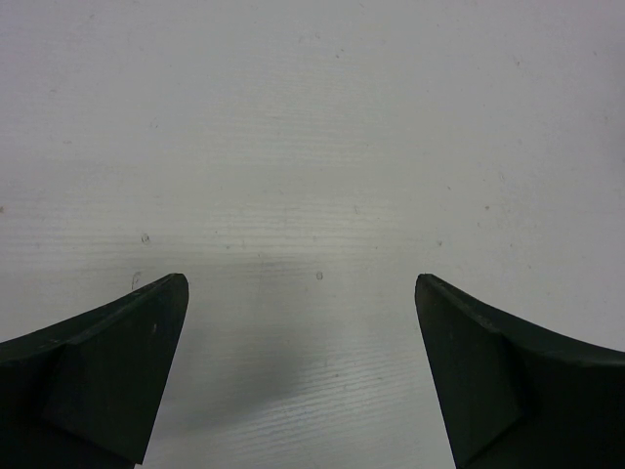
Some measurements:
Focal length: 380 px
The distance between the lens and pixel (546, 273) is 245 mm.
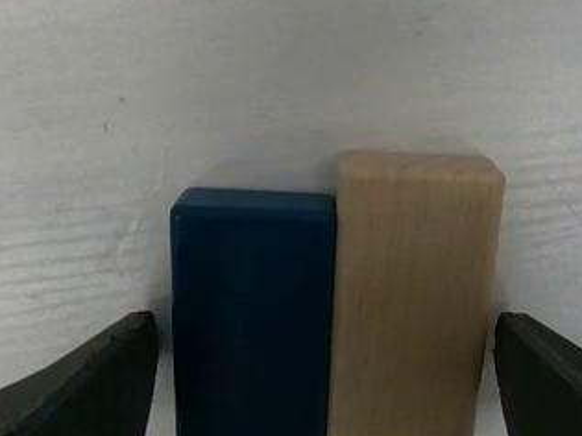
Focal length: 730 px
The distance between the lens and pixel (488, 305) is 133 mm.
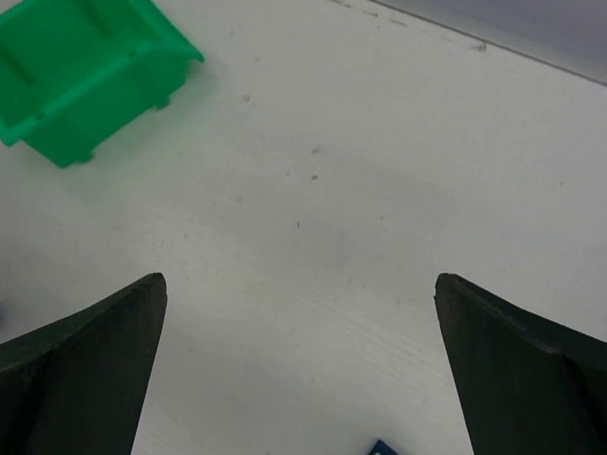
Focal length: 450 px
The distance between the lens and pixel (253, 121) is 435 mm.
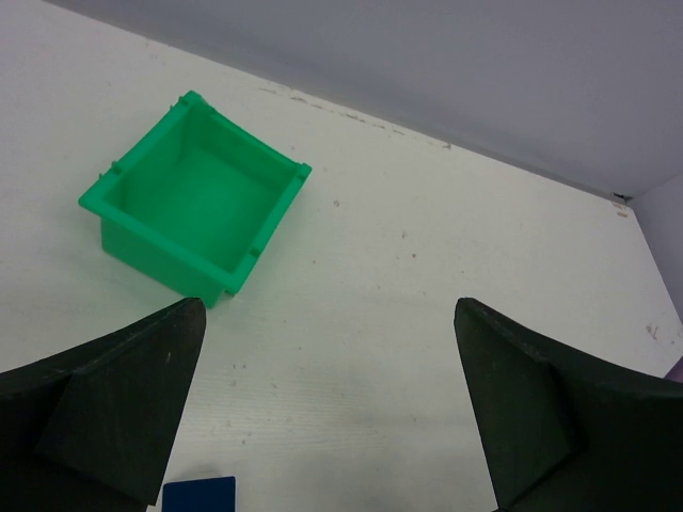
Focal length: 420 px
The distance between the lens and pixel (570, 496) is 78 mm.
